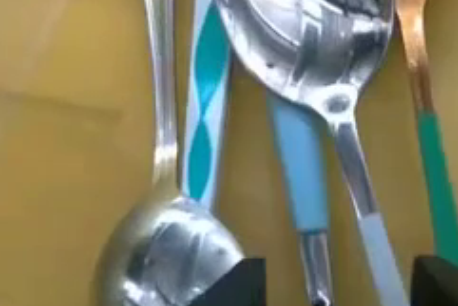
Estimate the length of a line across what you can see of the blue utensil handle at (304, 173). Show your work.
Physical span ≈ 3.2 cm
Edge pixels: (291, 103), (316, 231)
Span in pixels = √((316 − 291)² + (231 − 103)²) = 130 px
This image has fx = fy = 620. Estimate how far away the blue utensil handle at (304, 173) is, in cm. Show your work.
Depth = focal length × physical span ÷ span in pixels = 620 × 3.2 ÷ 130 = 15.3 cm
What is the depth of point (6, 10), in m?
0.189
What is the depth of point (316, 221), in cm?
14.4
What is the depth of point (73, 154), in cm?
16.8
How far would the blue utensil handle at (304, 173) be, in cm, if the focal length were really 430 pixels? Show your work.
Depth = focal length × physical span ÷ span in pixels = 430 × 3.2 ÷ 130 = 10.6 cm
